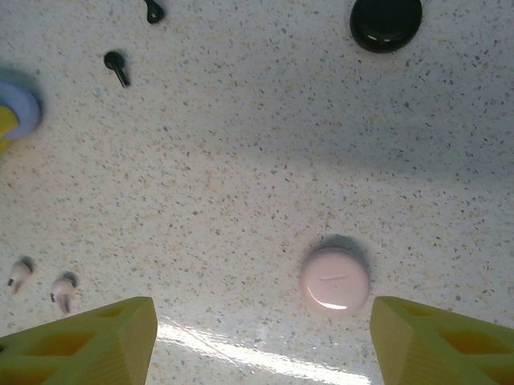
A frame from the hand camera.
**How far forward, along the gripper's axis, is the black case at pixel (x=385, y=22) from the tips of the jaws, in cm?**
18.2 centimetres or so.

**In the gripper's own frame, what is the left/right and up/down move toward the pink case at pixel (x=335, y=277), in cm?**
Go 5.1 centimetres right and 7.3 centimetres down.

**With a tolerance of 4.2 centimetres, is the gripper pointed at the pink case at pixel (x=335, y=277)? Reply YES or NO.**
NO

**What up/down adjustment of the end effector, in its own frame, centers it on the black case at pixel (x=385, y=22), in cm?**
Nudge it 8.5 centimetres up.

